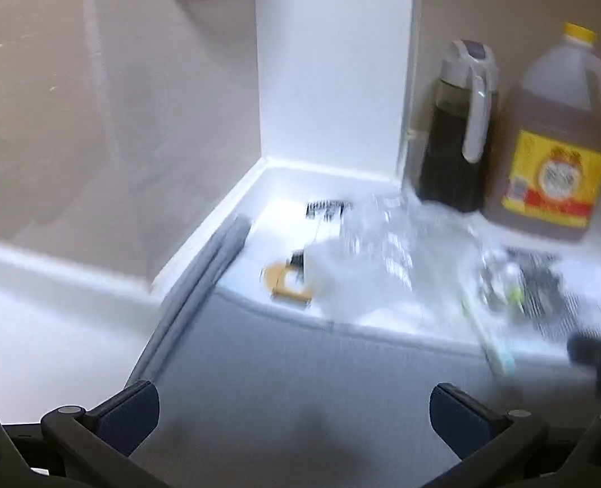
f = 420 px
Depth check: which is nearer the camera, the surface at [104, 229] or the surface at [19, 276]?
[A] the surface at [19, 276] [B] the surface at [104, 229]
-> B
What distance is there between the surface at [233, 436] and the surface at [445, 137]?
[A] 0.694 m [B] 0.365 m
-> B
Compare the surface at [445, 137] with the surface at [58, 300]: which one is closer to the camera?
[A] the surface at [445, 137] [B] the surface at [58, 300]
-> B
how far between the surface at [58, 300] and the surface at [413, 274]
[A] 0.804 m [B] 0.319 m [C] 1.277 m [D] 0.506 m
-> B
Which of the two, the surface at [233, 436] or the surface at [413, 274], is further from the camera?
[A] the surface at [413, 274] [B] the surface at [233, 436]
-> A
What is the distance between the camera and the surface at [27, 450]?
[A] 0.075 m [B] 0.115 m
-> A
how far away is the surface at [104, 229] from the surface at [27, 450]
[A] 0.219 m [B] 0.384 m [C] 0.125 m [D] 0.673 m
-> A
